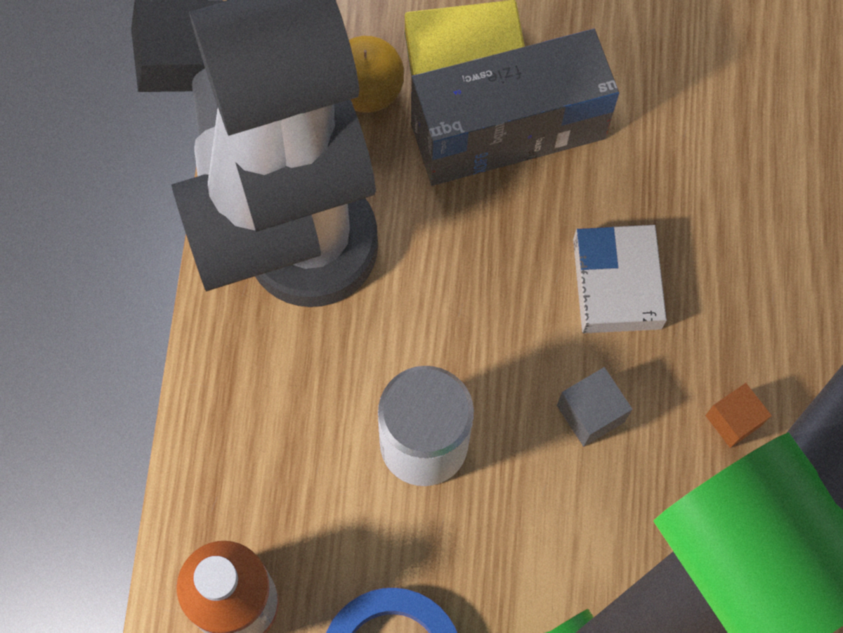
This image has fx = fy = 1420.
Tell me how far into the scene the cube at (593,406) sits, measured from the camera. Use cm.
116.7 centimeters.
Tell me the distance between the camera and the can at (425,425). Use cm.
109.0 centimeters.
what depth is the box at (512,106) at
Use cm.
120.0 centimeters.
